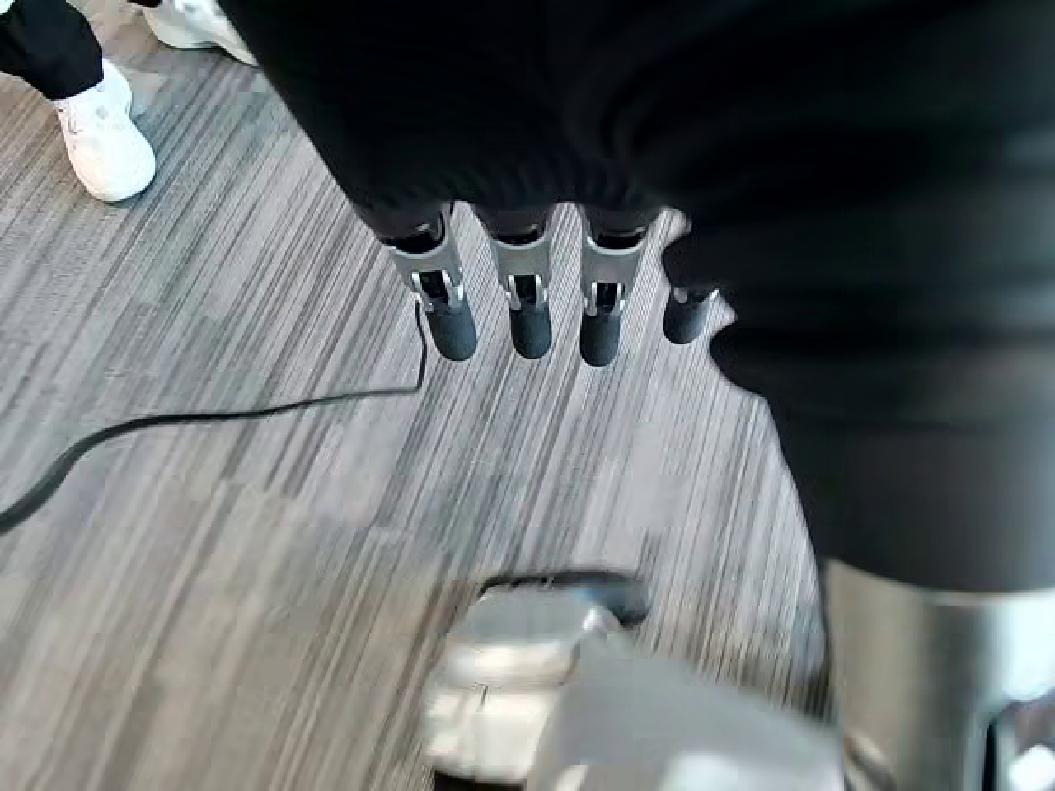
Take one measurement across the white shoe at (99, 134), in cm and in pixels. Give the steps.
True span ≈ 9.6 cm
Opposite edges: (66, 147), (132, 122)
Span in the image = √((132 - 66)² + (147 - 122)²) = 71 px
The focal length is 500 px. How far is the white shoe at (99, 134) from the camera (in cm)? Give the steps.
Depth = focal length × true span / span in the image = 500 × 9.6 / 71 = 67.6 cm
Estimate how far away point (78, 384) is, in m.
0.659
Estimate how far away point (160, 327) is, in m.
0.685
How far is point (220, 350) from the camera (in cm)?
68.0
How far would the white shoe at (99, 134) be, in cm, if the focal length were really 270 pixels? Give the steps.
Depth = focal length × true span / span in the image = 270 × 9.6 / 71 = 36.5 cm
